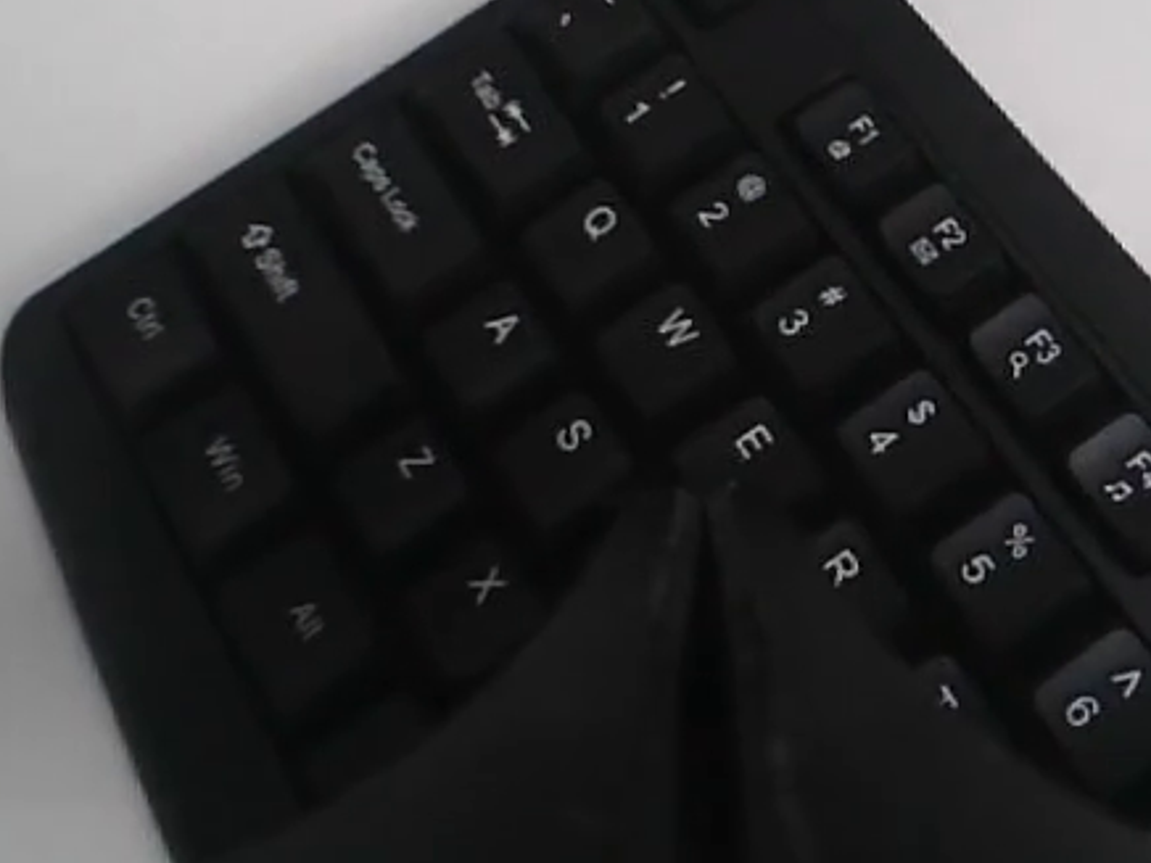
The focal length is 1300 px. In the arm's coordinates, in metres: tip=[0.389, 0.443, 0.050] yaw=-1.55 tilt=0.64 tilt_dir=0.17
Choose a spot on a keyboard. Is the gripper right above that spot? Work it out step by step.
Keyboard: at (682, 220)
Going straight down, the gripper lands at: (733, 650)
Gap right in the picture: about -0.007 m
Gap up in the picture: about 0.055 m
Picture right, in the arm's axes = (cos(yaw), sin(yaw)) = (cos(-1.55), sin(-1.55)) = (0.021, -1.000)
Picture up, in the arm's axes = (-sin(yaw), cos(yaw)) = (1.000, 0.021)
Move = gap right * picture right + gap up * picture up = -0.007 * (0.021, -1.000) + 0.055 * (1.000, 0.021) = (0.055, 0.008) m
Target = tip + move = (0.389, 0.443) + (0.055, 0.008) = (0.444, 0.451) m
Length of the move = sqrt(0.055^2 + 0.008^2) = 0.056 m
Lined up (within 0.02 m)? 0.056 >= 0.02, so no
